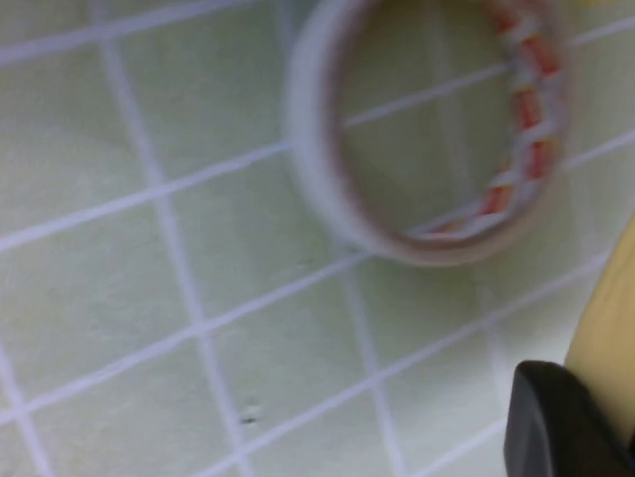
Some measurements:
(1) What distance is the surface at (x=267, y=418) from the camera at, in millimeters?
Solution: 219 mm
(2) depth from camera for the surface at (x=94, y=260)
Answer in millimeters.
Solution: 192 mm
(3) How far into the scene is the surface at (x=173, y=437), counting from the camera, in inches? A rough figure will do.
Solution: 8 in
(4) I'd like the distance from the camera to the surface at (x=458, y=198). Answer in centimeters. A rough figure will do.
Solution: 25 cm
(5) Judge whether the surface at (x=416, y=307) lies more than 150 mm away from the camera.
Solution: yep
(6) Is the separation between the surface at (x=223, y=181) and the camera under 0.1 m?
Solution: nope
